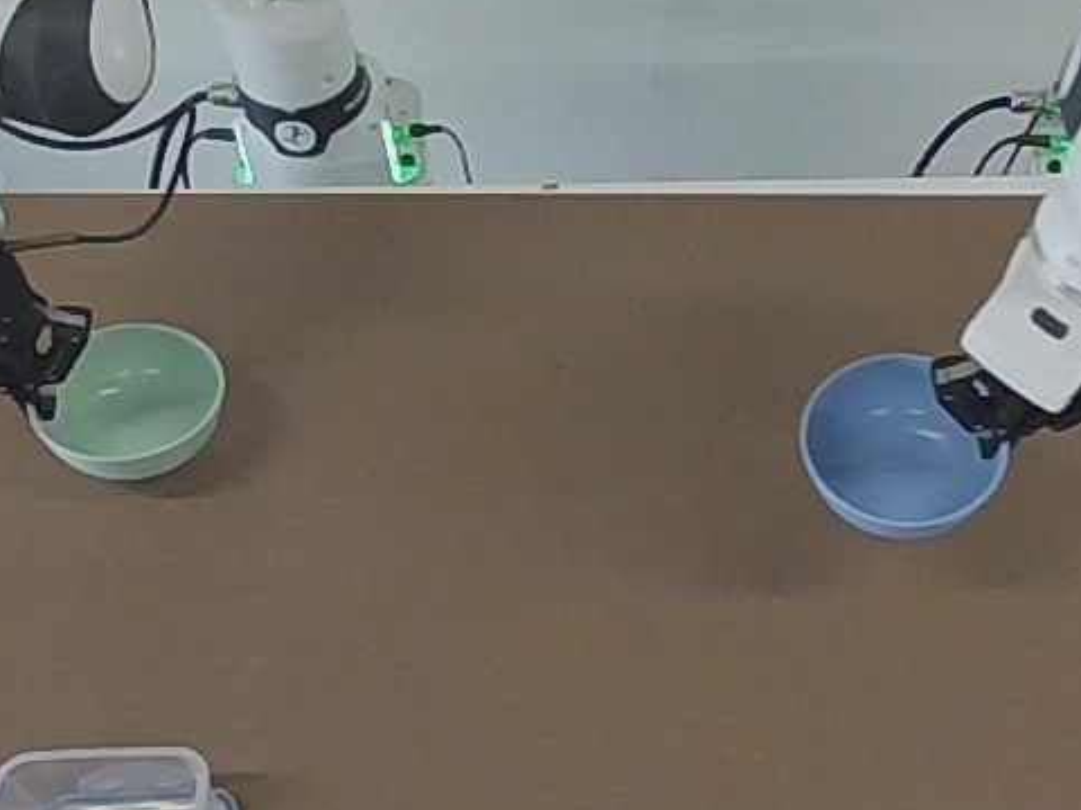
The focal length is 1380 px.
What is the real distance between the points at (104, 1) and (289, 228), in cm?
42.4
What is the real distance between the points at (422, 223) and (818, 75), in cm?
87.6
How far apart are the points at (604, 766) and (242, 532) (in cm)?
33.5
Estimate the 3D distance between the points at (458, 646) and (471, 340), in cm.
28.4
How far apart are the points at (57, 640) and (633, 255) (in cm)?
54.6
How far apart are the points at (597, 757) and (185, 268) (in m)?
0.582
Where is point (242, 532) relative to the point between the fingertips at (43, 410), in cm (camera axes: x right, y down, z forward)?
14.1, 9.0, 1.4
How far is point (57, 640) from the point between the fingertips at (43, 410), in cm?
17.2
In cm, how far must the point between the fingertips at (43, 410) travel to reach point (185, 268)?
21.3
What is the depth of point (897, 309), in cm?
117.3
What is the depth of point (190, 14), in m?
1.199
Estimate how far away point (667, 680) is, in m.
0.965
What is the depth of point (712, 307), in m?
1.169
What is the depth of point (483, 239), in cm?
121.0
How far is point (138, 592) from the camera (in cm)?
100.0
